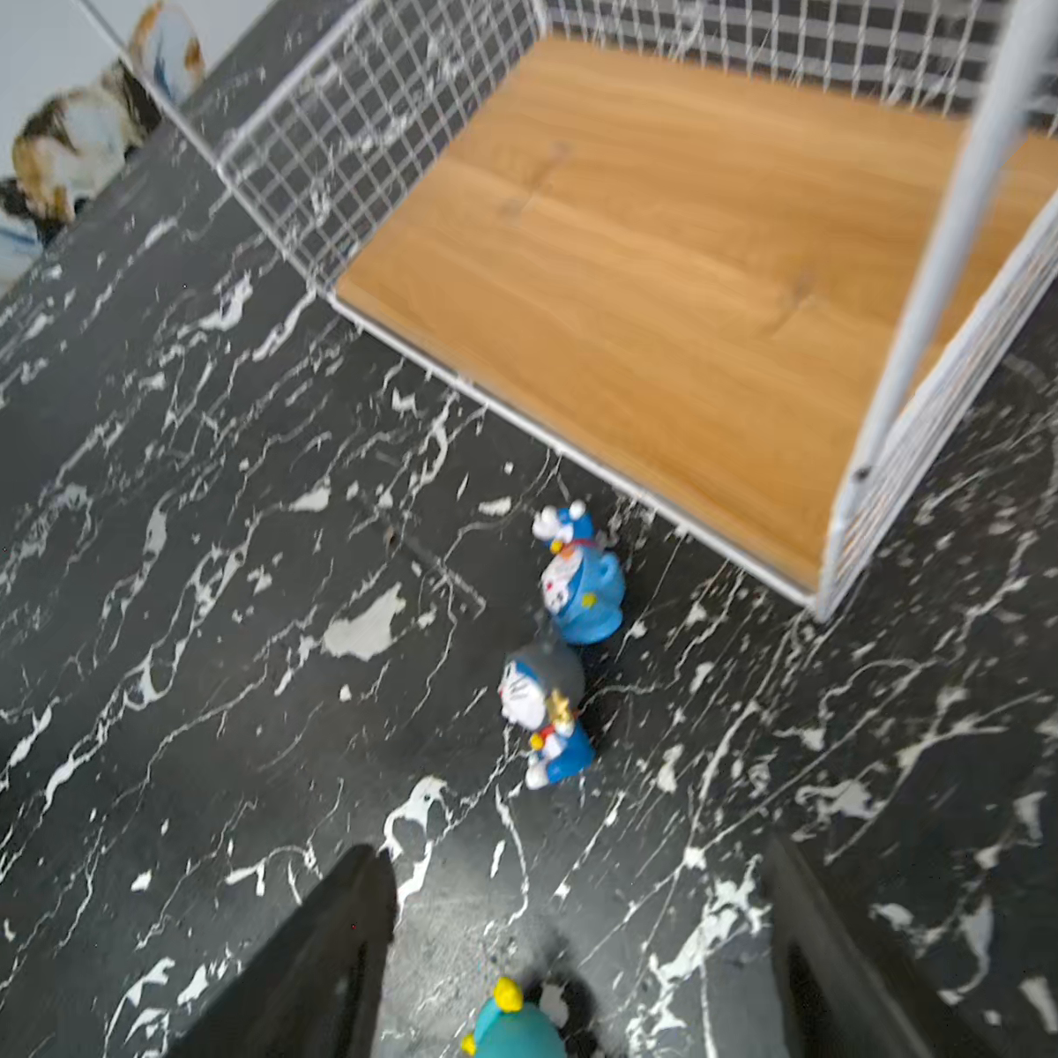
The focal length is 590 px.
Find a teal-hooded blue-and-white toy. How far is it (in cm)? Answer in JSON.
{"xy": [584, 589], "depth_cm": 20.1}
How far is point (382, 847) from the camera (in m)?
0.221
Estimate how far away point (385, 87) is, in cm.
39.6
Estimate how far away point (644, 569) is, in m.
0.227
